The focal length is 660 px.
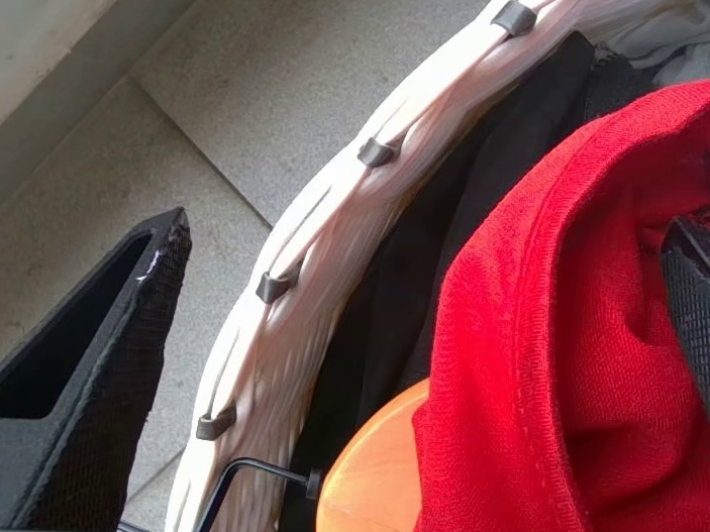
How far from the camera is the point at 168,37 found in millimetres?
503

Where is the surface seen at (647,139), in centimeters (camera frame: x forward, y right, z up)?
(11.2, 5.1, 2.2)

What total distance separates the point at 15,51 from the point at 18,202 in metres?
0.176

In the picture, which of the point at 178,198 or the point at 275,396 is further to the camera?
the point at 178,198

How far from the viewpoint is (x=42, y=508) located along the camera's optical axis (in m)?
0.069

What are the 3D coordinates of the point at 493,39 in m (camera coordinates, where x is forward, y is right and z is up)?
(0.147, 0.031, 0.051)

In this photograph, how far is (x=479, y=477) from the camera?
0.119m

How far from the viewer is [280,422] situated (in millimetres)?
193

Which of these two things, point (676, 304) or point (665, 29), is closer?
point (676, 304)

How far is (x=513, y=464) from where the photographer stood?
11.5cm

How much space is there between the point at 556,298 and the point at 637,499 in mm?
39

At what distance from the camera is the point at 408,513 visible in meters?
0.161

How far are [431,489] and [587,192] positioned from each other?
0.206 ft

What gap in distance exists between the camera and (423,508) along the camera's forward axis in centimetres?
12.8

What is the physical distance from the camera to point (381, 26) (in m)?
0.493

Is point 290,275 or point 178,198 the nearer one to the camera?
point 290,275

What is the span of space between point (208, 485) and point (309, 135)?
14.65 inches
